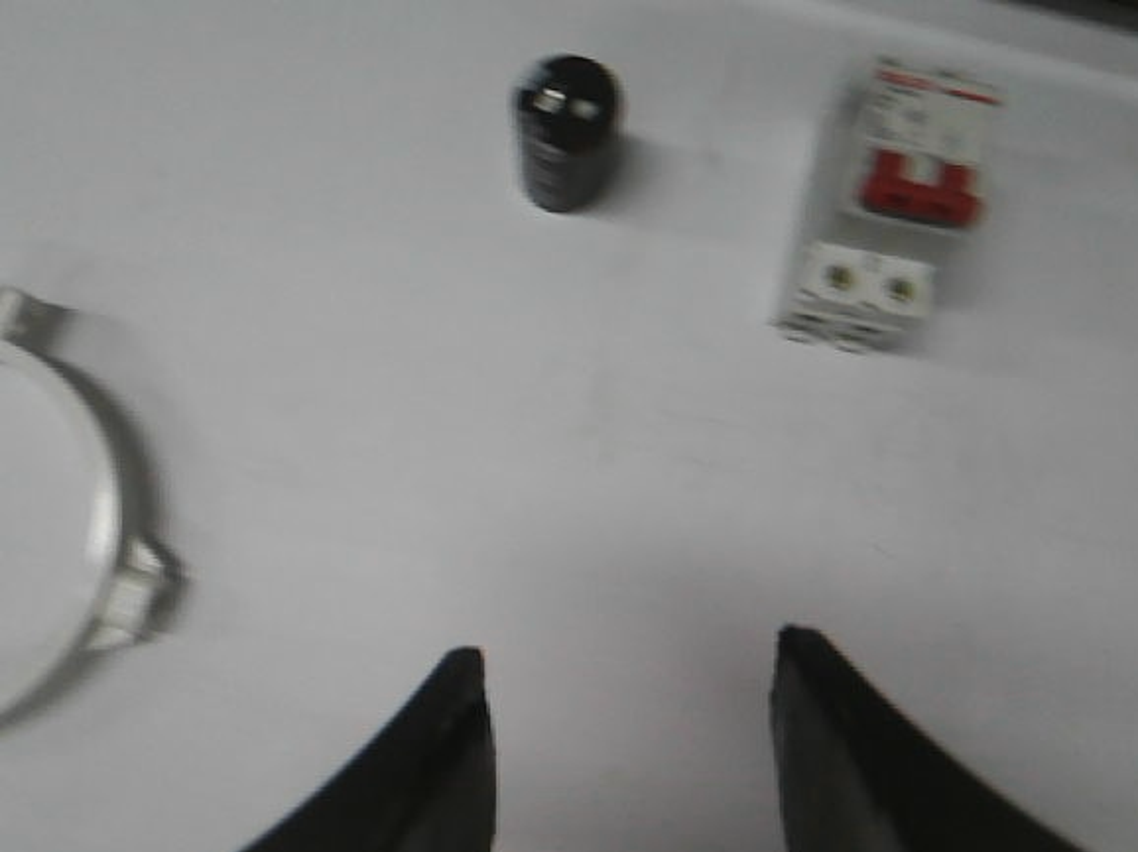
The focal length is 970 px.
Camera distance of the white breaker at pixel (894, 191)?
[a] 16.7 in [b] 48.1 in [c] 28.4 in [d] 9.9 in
[d]

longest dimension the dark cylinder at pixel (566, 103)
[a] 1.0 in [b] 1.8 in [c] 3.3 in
[b]

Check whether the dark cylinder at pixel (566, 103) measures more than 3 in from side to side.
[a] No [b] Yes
[a]

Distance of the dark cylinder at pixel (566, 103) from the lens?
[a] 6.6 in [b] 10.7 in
[b]

